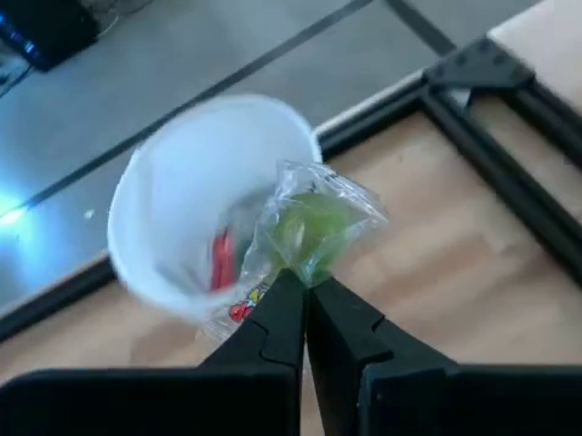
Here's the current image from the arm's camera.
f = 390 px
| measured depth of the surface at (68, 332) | 375 mm. |
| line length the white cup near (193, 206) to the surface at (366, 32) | 1600 mm. |
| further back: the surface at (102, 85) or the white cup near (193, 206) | The surface at (102, 85). |
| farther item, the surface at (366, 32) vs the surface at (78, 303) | The surface at (366, 32). |
